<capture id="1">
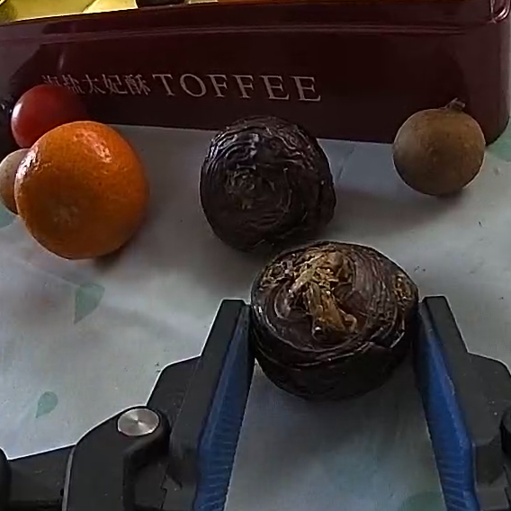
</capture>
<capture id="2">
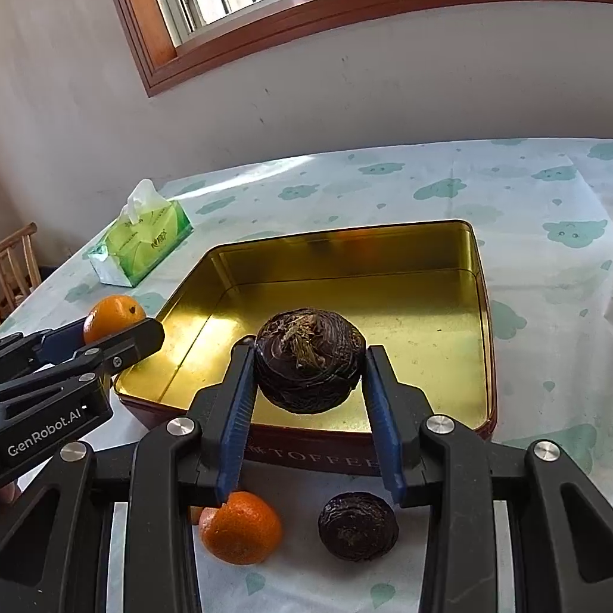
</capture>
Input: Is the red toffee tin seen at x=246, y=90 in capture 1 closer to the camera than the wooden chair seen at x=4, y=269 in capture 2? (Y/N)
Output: Y
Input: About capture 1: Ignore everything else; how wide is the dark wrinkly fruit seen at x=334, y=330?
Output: 0.034 m
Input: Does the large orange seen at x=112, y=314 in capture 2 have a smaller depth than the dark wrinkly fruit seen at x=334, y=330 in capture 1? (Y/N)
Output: N
